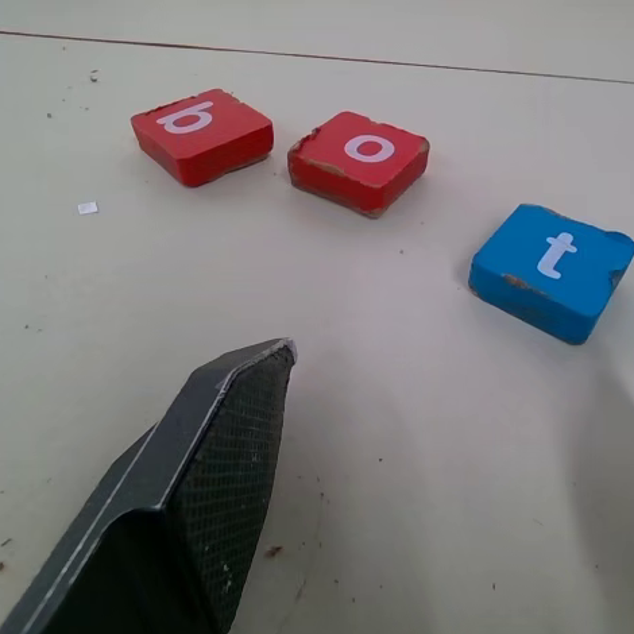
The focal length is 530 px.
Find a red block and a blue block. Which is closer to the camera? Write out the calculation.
Red block: at (205, 135), depth ≈ 15.9 cm
Blue block: at (549, 269), depth ≈ 12.9 cm
Comparison: 12.9 < 15.9
Closer: blue block
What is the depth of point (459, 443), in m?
0.109
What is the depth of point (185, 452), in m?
0.062
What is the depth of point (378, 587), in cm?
9.0
